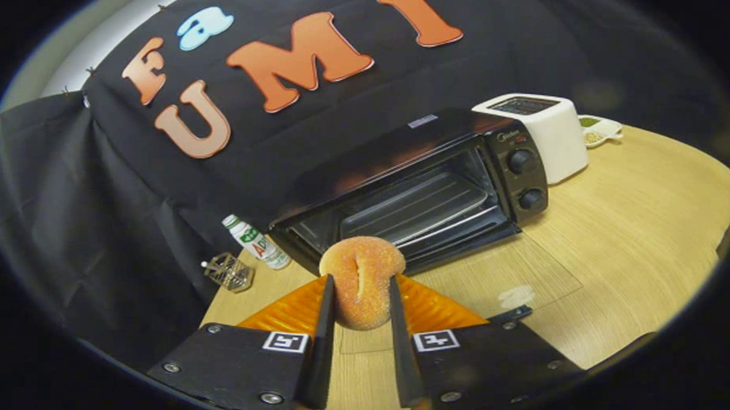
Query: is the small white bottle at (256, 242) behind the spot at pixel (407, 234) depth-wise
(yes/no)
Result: yes
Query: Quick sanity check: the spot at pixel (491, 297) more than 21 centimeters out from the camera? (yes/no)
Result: yes
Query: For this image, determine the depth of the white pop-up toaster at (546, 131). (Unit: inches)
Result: approximately 12.5 inches
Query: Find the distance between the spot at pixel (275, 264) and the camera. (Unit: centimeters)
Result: approximately 58.7 centimeters
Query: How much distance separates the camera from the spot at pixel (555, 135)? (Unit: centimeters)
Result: approximately 31.7 centimeters
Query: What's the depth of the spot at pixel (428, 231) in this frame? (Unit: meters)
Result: approximately 0.357 meters
